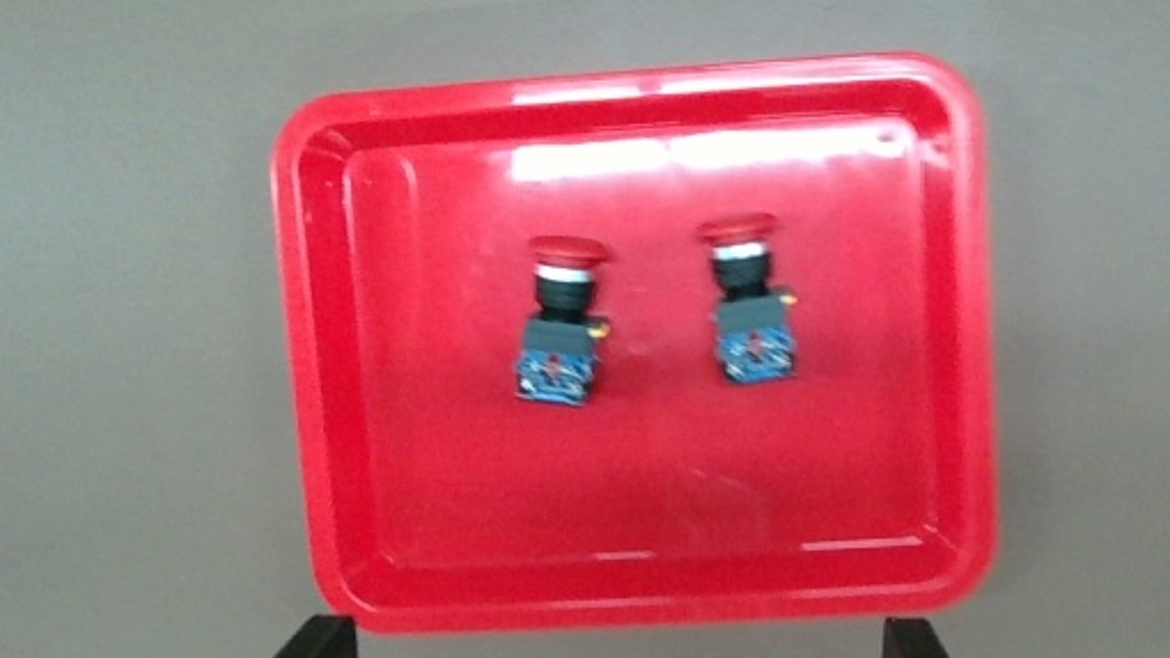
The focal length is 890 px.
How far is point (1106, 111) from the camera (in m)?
0.427
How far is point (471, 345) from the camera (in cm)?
45.0
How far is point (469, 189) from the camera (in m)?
0.443
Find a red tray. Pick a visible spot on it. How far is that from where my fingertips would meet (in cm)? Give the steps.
Where the fingertips would meet: at (623, 637), depth ≈ 16.4 cm
Red tray: at (827, 491), depth ≈ 45.0 cm
Ahead = object depth - fingertip depth = 45.0 - 16.4 = 28.6 cm
Right of the fingertips ≈ 8.5 cm
Down from the fingertips ≈ 3.4 cm
Straight-line distance = sqrt(ahead^2 + right^2 + down^2) = sqrt(28.6^2 + 8.5^2 + 3.4^2) = 30.0 cm
